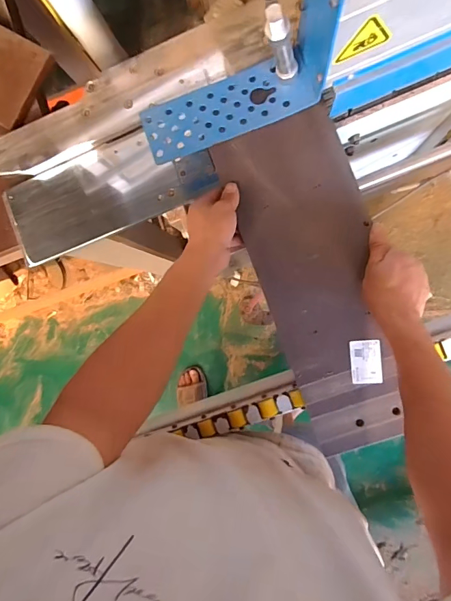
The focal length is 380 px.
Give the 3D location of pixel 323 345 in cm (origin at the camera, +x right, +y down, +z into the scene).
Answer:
(13.9, 6.5, 54.6)

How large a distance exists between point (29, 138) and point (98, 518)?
0.584 m

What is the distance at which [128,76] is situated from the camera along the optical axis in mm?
584

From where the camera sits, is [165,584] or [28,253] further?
[28,253]

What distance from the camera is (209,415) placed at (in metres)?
0.600

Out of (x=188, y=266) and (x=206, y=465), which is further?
(x=188, y=266)

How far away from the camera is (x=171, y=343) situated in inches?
18.31

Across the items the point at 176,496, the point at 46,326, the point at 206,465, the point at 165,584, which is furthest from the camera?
the point at 46,326

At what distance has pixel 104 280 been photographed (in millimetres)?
1504

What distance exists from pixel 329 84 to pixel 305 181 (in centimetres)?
12.3

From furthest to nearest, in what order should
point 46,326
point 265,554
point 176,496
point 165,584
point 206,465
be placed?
point 46,326, point 206,465, point 176,496, point 265,554, point 165,584

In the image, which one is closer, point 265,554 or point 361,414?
point 265,554

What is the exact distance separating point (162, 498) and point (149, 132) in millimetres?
449

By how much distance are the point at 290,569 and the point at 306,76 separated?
1.724 ft

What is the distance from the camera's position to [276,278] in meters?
0.555

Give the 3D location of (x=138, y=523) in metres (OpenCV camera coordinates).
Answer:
(-0.067, 0.171, 0.295)

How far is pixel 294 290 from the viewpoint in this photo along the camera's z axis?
1.813 ft

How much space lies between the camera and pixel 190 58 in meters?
0.575

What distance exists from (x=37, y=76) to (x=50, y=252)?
11.63 inches

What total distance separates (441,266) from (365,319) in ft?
3.385

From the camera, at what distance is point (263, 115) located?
1.682 feet

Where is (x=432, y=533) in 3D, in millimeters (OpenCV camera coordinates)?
(198, 222, 367)

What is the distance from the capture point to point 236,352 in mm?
1457
